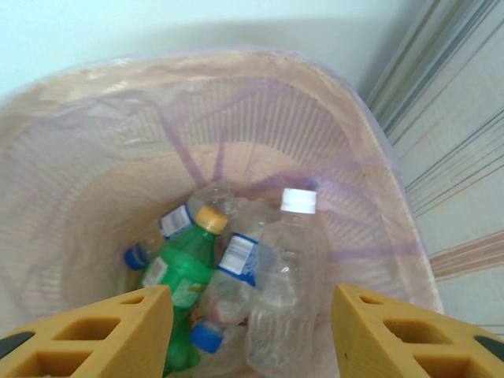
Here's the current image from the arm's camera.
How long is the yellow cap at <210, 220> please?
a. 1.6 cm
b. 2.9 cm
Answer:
b
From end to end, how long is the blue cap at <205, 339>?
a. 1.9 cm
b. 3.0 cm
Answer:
b
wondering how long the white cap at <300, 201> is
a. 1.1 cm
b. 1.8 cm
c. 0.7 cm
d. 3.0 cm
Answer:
d
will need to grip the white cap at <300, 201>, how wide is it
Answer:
2.0 cm
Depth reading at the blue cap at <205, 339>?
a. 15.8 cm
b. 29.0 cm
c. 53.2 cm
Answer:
b
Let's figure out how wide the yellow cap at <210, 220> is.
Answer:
2.1 cm
